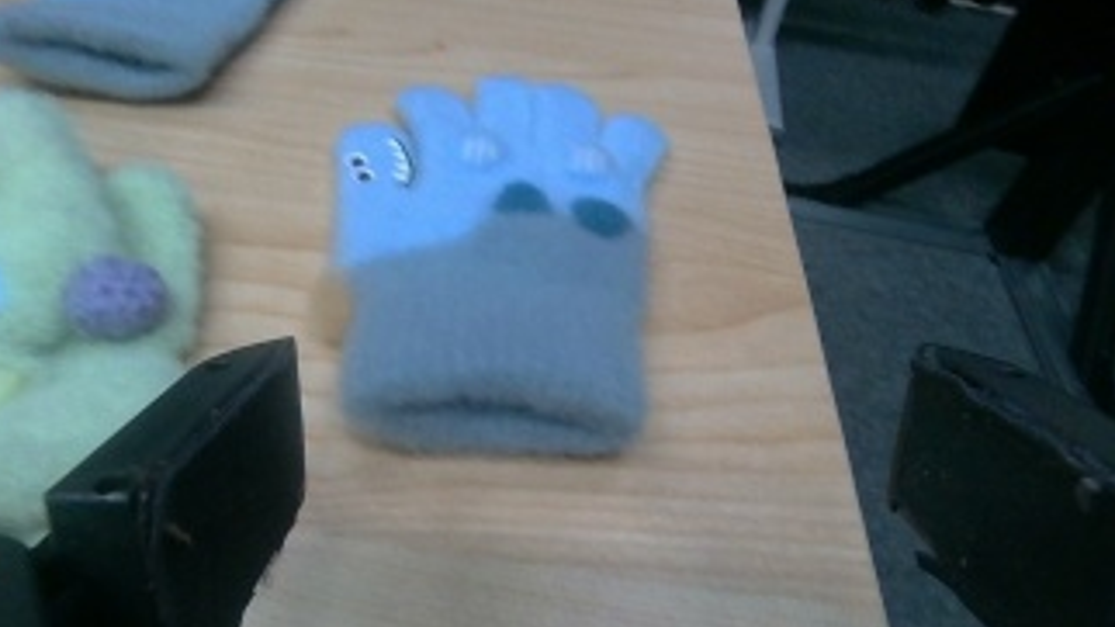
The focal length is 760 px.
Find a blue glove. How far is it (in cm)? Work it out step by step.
Pixel: (500, 275)
Edge pixels: (334, 257), (648, 276)
Size in pixels = √((648 - 334)² + (276 - 257)²) = 315 px
Physical size ≈ 7.0 cm
Distance from the camera = focal length · physical size / size in pixels = 760 · 7.0 / 315 = 16.9 cm
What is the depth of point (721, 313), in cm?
17.6
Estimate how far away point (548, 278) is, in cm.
15.8
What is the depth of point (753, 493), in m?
0.145
